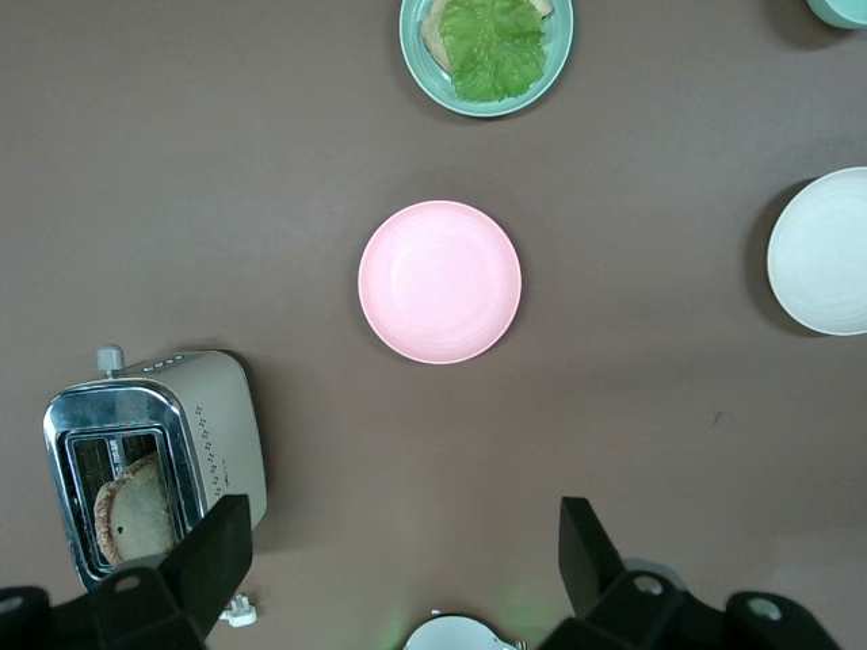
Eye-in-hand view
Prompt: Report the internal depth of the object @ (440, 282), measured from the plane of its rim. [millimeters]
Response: approx. 16mm

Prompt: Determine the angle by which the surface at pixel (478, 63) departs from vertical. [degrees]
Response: approx. 66 degrees

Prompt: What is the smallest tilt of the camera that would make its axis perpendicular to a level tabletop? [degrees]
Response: approx. 8 degrees

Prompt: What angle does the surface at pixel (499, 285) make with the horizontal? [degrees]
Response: approx. 23 degrees

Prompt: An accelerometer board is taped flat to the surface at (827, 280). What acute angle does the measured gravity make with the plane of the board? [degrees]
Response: approx. 88 degrees

